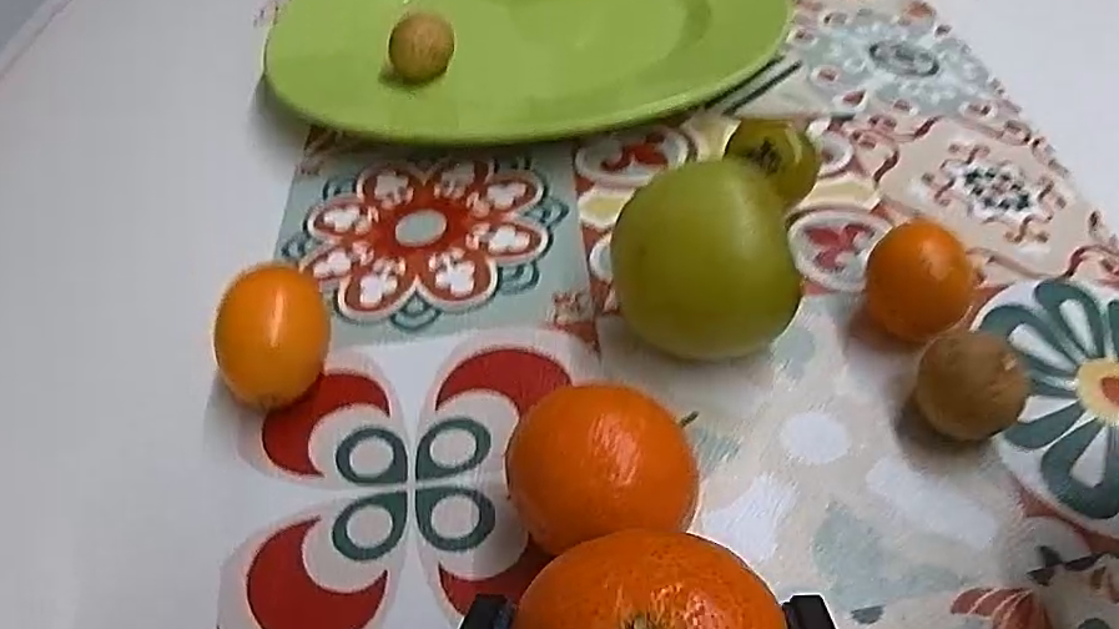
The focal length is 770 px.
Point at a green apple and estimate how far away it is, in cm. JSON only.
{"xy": [704, 258], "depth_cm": 16.8}
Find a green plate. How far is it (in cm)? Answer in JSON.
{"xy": [655, 35], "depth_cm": 28.9}
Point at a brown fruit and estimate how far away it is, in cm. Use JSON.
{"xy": [972, 386], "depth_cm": 17.2}
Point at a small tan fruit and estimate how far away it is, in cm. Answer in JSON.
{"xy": [419, 44], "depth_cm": 25.2}
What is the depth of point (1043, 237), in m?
0.24
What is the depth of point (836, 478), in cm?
18.2
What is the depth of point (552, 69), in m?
0.27
